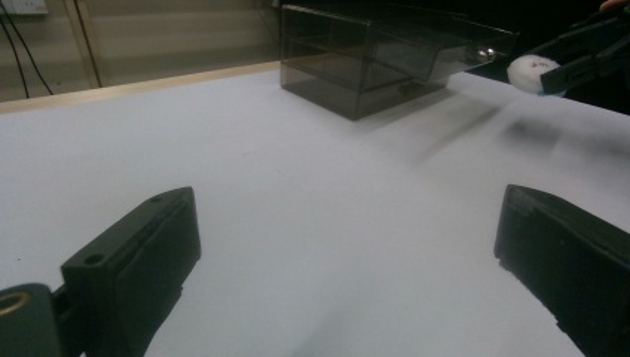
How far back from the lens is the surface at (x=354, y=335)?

6.3 inches.

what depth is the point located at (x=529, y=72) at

12.8 inches.

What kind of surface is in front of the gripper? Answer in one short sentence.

It is a plain white tabletop.

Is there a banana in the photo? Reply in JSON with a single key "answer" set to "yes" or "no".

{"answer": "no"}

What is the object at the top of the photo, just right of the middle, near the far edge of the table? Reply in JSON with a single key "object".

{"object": "dark transparent plastic box"}

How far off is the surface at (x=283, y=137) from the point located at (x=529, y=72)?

10.2 inches.

